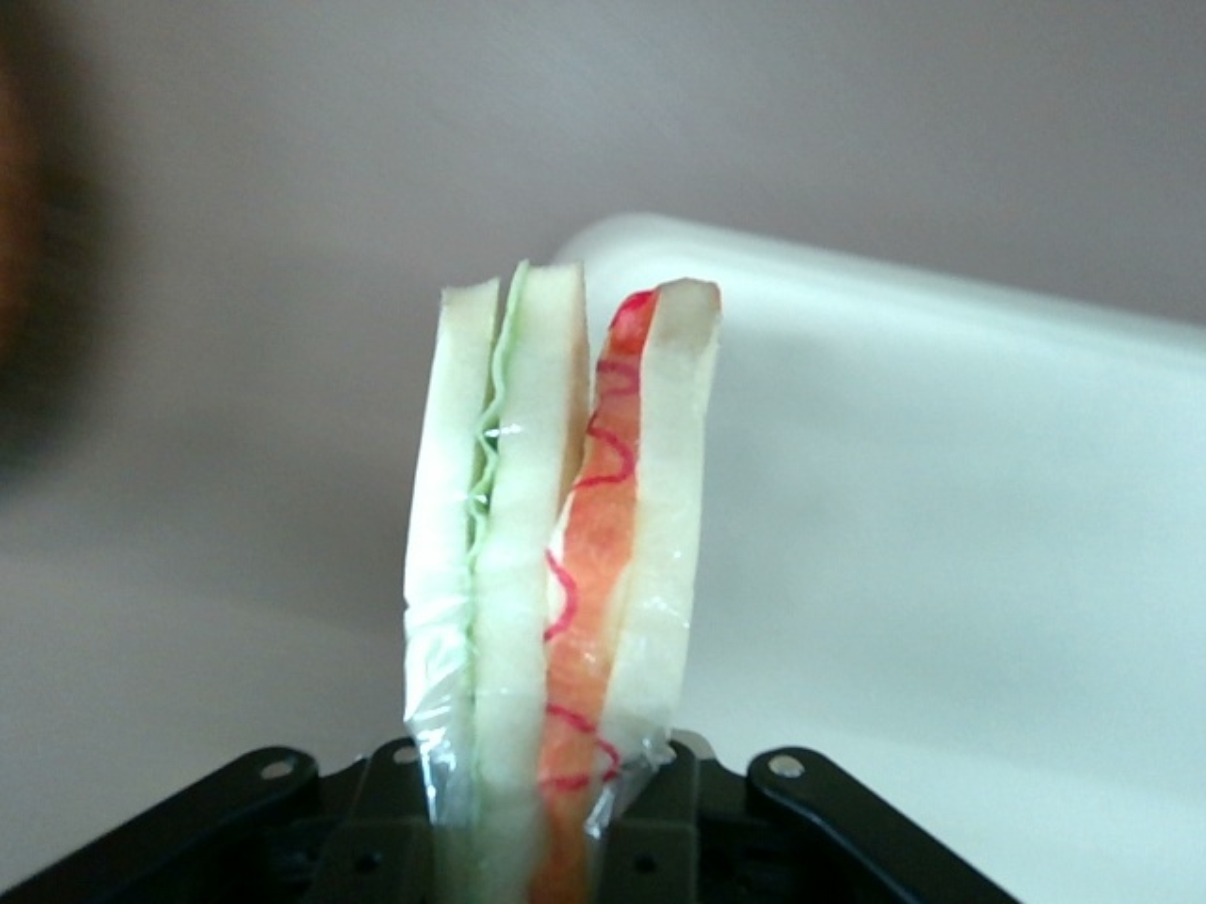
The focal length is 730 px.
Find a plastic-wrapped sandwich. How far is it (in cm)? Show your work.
Location: (551, 554)
Edge pixels: (406, 574), (690, 601)
Span in the image = sqrt((690 - 406)^2 + (601 - 574)^2) = 285 px
True span: about 4.5 cm
Depth = focal length * true span / span in the image = 730 * 4.5 / 285 = 11.5 cm
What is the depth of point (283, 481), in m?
0.276
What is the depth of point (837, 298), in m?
0.234
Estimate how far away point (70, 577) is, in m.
0.300
